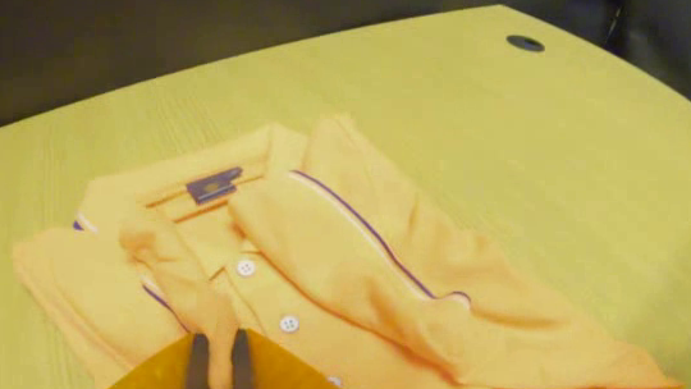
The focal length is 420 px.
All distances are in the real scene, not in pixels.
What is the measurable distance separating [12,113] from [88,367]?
0.383m

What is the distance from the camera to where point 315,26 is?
50.8 centimetres

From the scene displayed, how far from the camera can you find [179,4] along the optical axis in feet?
1.272

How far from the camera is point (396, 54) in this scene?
1.601ft

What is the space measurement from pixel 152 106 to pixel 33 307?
0.268 meters

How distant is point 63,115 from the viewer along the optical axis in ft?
1.202

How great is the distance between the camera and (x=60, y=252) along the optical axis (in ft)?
0.663

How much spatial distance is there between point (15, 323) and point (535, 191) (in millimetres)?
393

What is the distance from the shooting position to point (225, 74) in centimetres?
43.9

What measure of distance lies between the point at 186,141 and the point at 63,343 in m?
0.225

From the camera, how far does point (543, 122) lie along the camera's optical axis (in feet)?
1.274

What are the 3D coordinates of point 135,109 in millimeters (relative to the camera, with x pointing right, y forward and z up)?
(-218, 379, 102)

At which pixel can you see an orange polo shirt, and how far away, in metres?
[373,266], 0.217 metres

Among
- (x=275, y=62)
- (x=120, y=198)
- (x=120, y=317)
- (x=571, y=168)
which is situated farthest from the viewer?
(x=275, y=62)

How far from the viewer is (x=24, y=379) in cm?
16.2

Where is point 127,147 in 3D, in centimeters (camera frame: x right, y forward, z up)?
(-19.7, 33.1, 4.7)

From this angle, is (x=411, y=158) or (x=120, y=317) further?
(x=411, y=158)

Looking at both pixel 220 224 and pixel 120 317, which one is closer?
pixel 120 317
